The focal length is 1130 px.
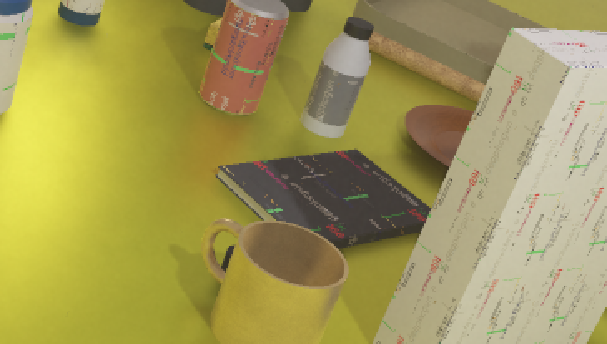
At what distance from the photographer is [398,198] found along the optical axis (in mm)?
1133

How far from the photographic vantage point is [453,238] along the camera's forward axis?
0.840m

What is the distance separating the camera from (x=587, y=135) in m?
0.812

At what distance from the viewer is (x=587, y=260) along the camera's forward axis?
918 mm

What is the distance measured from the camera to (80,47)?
4.021 ft

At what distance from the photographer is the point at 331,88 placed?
1.205 meters

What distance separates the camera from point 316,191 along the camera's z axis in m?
1.088
